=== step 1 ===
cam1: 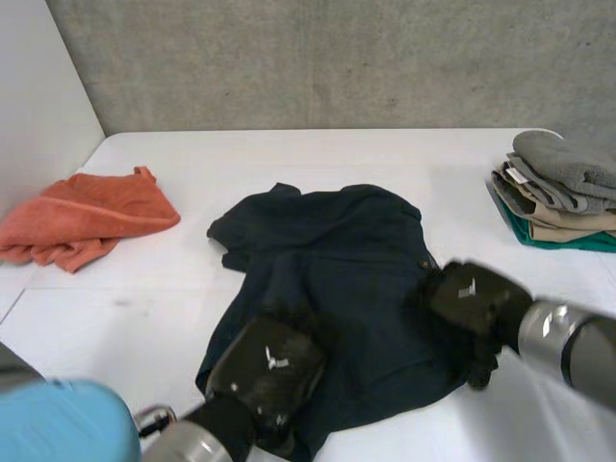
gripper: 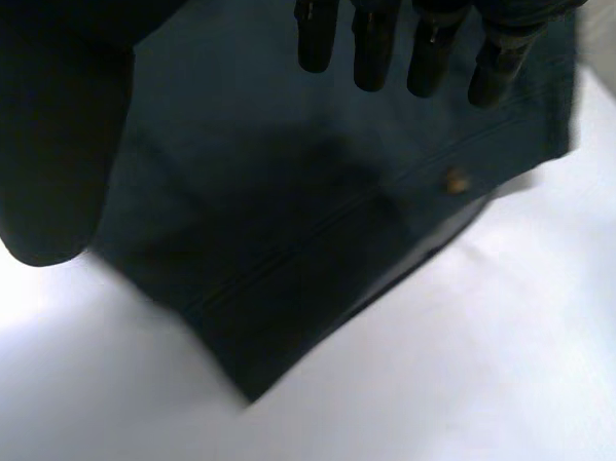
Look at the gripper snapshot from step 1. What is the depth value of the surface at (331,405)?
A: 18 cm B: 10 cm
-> A: 18 cm
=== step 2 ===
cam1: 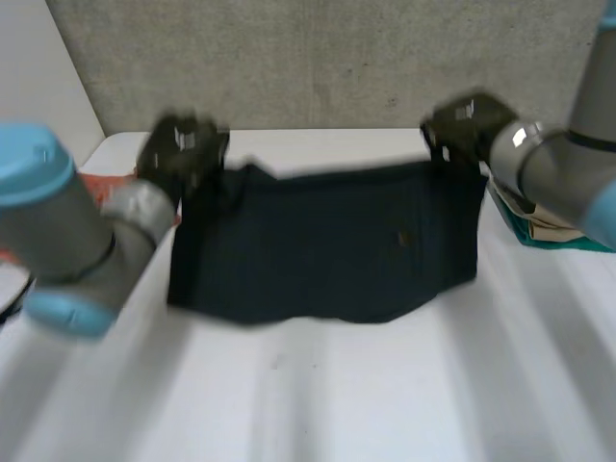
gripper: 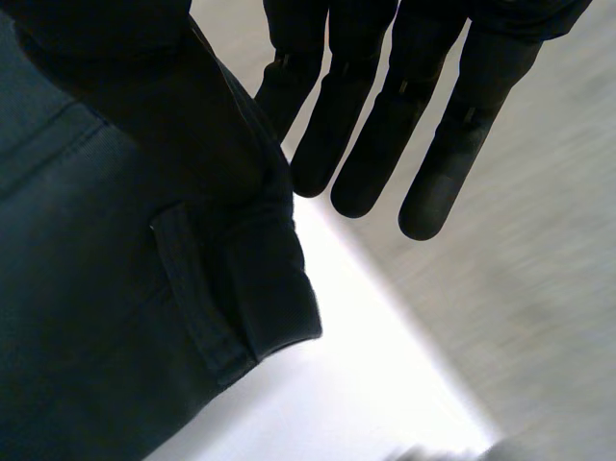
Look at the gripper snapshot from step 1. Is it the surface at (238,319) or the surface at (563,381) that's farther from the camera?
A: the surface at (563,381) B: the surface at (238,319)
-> A: the surface at (563,381)
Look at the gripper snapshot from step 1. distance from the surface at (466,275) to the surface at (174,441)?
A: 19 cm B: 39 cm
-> A: 19 cm
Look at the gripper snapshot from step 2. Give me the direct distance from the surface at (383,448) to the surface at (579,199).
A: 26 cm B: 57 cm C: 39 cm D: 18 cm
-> C: 39 cm
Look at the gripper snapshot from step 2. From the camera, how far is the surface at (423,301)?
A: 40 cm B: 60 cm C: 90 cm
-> B: 60 cm
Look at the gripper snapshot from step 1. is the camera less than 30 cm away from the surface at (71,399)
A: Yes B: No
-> A: Yes
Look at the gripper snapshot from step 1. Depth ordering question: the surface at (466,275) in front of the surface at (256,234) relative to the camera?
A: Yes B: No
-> B: No
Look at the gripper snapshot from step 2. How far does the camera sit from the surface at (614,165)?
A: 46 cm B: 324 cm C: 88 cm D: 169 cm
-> A: 46 cm
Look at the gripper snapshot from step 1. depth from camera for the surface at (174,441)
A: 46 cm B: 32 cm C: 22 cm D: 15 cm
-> D: 15 cm
